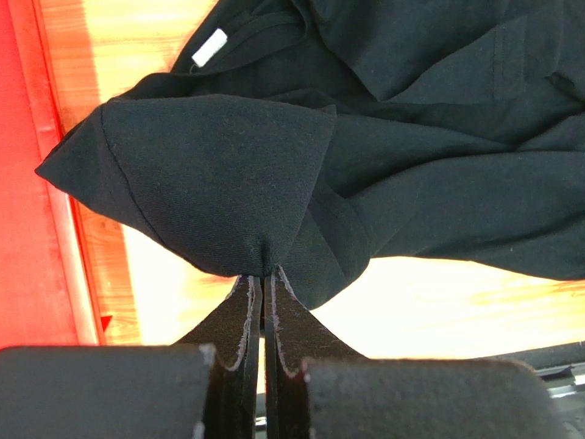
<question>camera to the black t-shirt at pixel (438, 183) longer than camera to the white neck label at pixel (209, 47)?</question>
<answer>yes</answer>
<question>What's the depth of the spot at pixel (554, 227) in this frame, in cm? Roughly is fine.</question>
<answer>39cm</answer>
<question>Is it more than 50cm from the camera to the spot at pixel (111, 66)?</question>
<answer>no</answer>
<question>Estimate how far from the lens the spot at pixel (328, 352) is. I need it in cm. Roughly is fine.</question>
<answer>8cm</answer>
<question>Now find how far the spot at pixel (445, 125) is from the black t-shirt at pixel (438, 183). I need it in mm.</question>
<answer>57mm</answer>
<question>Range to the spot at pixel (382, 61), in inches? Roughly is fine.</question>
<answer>13in</answer>
